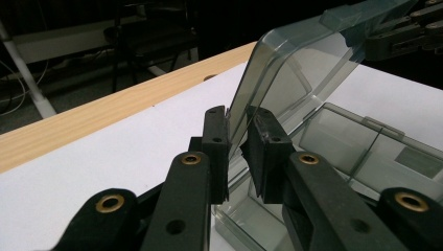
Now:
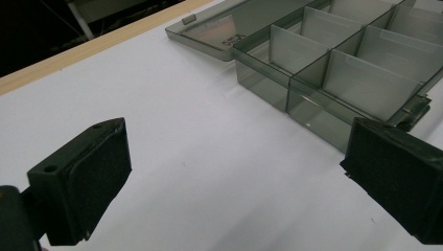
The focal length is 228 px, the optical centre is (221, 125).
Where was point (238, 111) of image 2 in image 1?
out of view
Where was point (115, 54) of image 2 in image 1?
[56, 165]
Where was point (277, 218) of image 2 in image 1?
out of view
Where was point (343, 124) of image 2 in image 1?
out of view
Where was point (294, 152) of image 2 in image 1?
out of view
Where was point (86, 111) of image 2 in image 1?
out of view
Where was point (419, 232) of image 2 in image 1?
on the gripper
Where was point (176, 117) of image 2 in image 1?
out of view
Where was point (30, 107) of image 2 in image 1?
out of view
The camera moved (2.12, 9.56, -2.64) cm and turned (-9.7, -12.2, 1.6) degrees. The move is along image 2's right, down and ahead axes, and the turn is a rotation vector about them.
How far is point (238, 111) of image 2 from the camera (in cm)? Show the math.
Same point in image 1: out of view, so can't triangulate
Estimated depth ≈ 20.3 cm
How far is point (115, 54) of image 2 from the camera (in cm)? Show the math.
Same point in image 1: (56, 165)
Lens distortion: small
Without the rotation = (56, 165) rotated by (9.7, 12.2, -1.6) degrees = (123, 127)
Disparity in y = 127 − 54 = 73 px
Pixels from centre = 127 − 125 = 2 px
Depth = (focal length × move down − pixels from centre × move ahead) ÷ disparity = (228 × 9.56 − 2 × (-2.64)) ÷ 73 = (2179.68 − (-5.28)) ÷ 73 = 2184.96 ÷ 73 = 29.9 cm
